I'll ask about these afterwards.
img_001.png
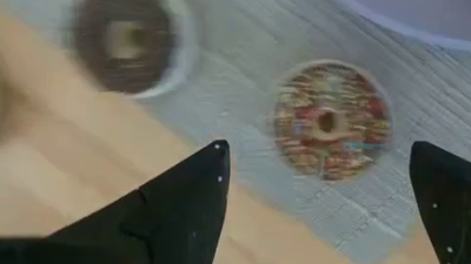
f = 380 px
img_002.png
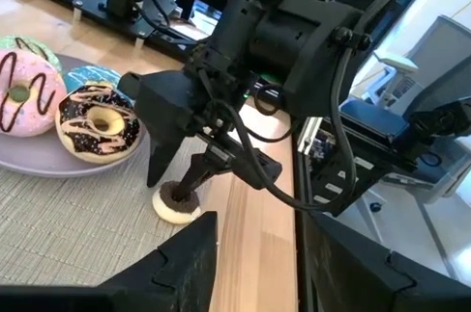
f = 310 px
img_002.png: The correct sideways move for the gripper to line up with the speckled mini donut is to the left.
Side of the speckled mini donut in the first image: right.
